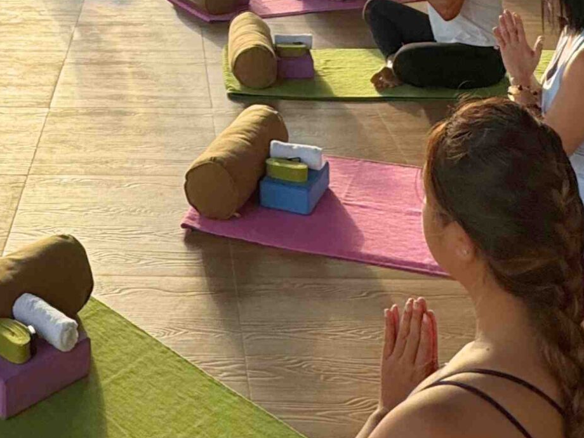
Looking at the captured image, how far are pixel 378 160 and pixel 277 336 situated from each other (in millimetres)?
1308

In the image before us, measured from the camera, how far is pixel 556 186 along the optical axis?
4.35 ft

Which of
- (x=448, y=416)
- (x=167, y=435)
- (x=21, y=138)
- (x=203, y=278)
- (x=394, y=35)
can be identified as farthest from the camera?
(x=394, y=35)

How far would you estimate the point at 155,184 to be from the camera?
3.86 meters

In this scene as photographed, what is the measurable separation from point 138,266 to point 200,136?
113 cm

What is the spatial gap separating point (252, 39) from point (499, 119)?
3661mm

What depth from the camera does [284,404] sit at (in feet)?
8.69

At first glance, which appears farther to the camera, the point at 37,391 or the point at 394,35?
the point at 394,35

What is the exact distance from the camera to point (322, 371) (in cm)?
279

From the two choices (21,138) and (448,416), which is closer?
(448,416)

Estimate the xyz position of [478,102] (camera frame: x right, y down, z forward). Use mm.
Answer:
(190, -121, 1379)

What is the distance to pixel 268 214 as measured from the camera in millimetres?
3644

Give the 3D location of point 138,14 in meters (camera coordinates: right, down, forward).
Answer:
(-0.74, -0.99, 6.23)

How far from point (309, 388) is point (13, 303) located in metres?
0.64

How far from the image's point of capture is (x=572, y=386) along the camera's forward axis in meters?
1.31

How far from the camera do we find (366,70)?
5.21 m

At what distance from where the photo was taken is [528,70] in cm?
320

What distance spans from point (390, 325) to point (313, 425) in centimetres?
107

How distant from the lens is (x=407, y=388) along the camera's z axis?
5.04ft

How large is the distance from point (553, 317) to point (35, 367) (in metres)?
1.45

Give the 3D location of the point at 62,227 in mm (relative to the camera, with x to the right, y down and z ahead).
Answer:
(-622, 25, 3498)

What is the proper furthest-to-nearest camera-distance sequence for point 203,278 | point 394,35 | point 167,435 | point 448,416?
point 394,35 → point 203,278 → point 167,435 → point 448,416

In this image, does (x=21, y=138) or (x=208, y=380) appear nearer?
(x=208, y=380)
